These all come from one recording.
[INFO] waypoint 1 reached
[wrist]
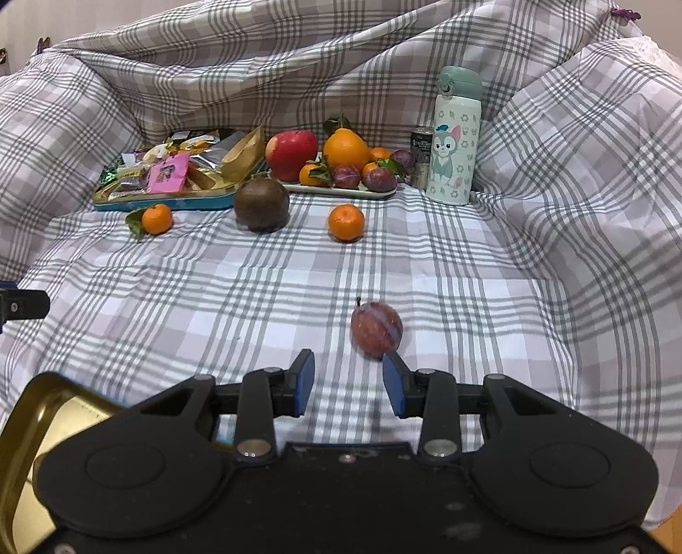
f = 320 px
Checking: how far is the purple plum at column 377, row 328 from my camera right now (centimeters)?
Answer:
23.3 centimeters.
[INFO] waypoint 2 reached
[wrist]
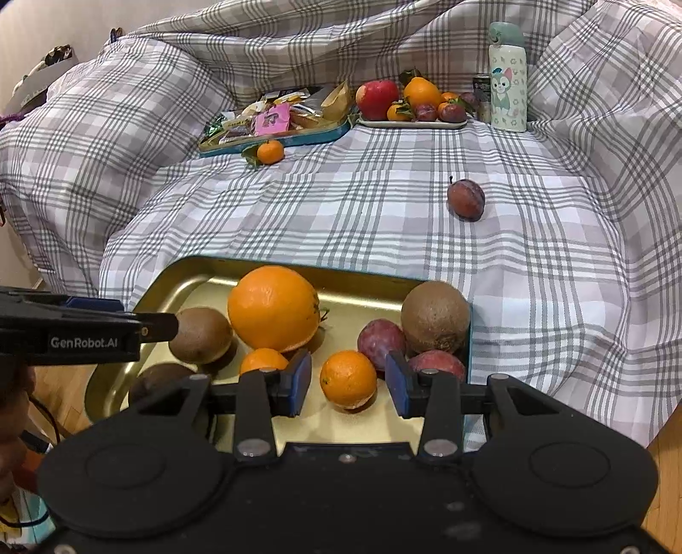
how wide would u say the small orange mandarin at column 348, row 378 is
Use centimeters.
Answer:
3.9 centimeters.
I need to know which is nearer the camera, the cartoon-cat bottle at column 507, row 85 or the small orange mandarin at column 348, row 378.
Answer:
The small orange mandarin.
